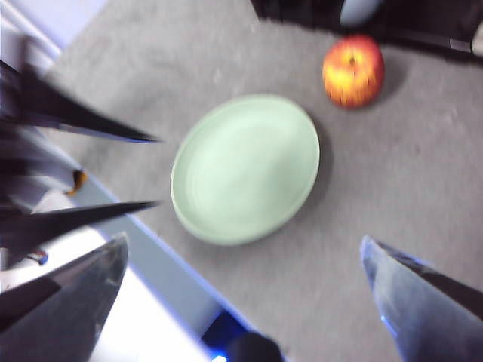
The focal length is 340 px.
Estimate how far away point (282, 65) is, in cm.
50.1
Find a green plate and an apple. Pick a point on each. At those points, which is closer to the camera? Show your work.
Green plate: pixel (245, 167), depth ≈ 44.7 cm
Apple: pixel (352, 71), depth ≈ 37.0 cm
Compare the depths: 37.0 < 44.7
Closer: apple
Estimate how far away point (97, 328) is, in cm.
10.8
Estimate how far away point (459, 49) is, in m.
0.380
